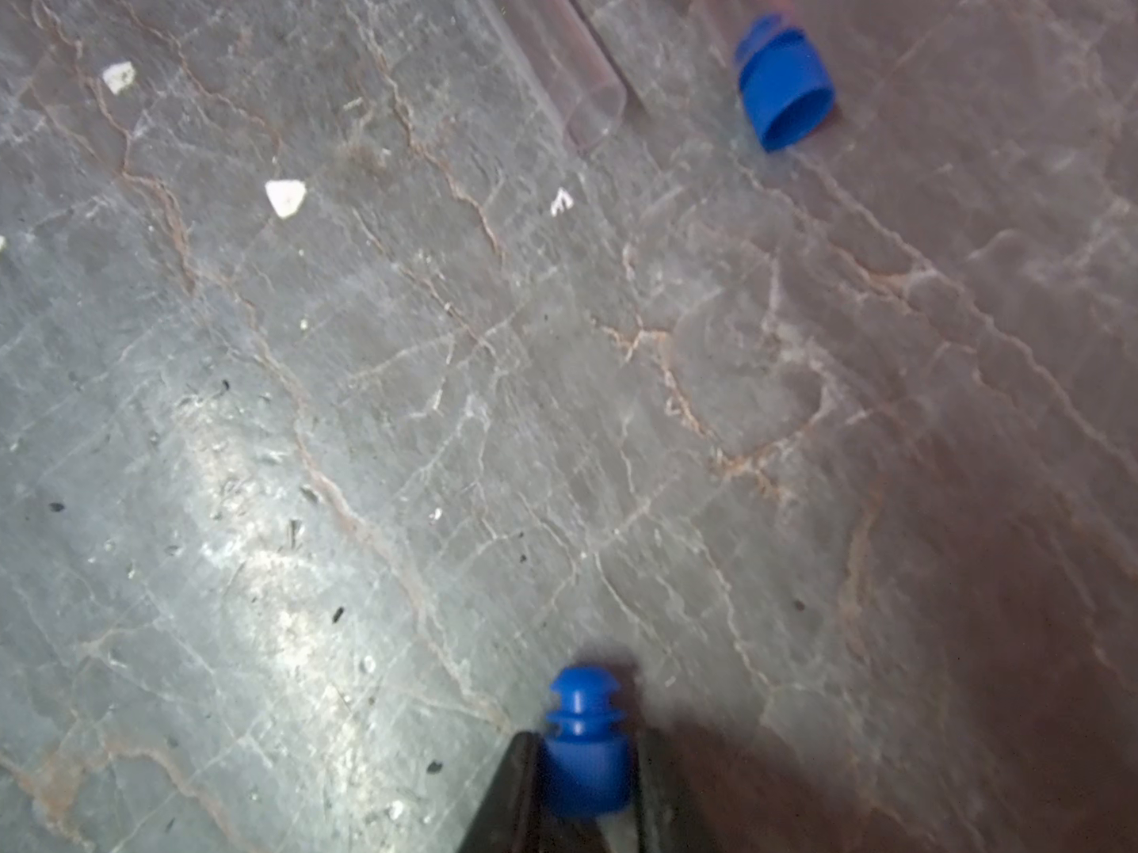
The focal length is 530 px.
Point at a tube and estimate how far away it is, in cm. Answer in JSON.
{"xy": [549, 37], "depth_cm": 11.9}
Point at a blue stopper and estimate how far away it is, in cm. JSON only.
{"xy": [586, 780], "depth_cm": 8.7}
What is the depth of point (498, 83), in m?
0.118
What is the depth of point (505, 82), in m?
0.118
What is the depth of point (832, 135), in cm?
11.6
